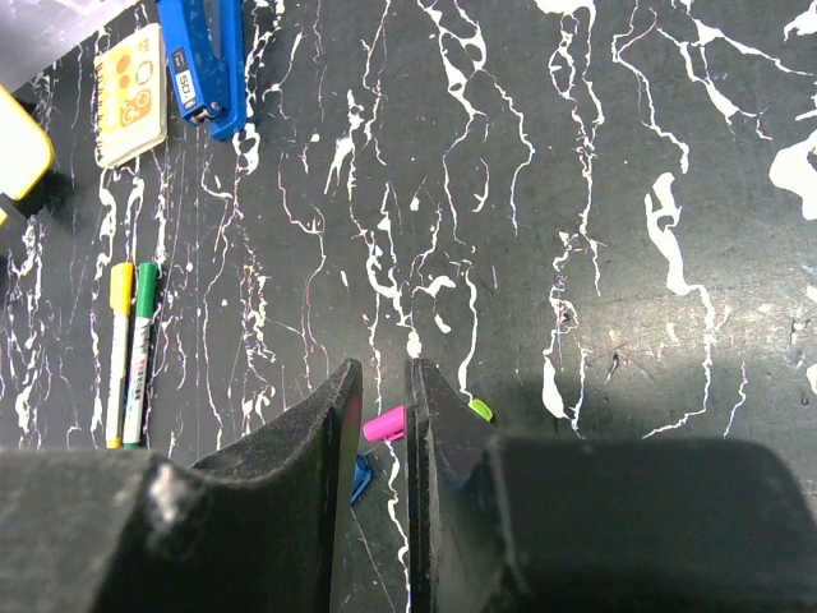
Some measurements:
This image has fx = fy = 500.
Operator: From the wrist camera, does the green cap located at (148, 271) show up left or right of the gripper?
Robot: Left
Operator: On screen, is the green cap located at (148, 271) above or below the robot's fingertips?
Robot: Above
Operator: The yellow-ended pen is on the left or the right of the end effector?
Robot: Left
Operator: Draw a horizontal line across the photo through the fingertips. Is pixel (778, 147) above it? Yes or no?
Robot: Yes
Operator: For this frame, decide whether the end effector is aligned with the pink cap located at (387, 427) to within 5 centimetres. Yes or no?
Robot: No
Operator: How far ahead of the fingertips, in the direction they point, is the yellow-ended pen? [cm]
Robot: Around 19.4 centimetres
